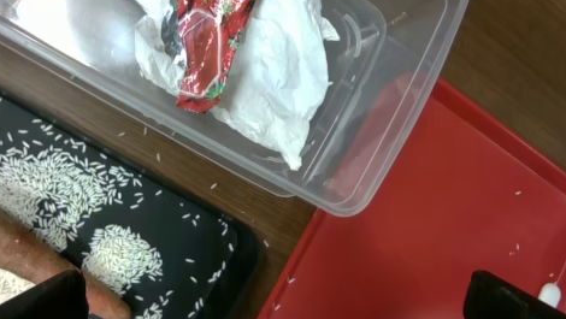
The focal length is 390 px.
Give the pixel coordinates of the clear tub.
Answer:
(423,7)

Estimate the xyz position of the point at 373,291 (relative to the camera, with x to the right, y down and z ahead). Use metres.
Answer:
(0.083, 0.121, 0.359)

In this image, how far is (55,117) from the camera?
0.287 m

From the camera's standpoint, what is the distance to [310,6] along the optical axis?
0.300 m

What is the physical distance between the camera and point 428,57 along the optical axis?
10.29 inches

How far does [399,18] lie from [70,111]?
10.74 inches

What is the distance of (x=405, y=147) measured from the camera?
363 mm

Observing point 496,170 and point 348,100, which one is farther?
point 496,170

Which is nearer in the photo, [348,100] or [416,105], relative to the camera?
[416,105]

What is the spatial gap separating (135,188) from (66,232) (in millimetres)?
59

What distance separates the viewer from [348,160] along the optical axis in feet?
1.054

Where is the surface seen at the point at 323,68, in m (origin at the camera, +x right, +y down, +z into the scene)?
(0.031, -0.071, 0.304)

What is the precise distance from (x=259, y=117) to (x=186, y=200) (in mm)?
89

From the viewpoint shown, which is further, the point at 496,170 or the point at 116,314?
the point at 496,170

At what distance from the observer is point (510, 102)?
0.399m

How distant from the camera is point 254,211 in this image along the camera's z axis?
330 millimetres

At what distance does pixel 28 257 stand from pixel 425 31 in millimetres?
317

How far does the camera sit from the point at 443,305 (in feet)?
1.244

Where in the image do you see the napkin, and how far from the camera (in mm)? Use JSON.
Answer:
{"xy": [278, 69], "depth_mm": 301}
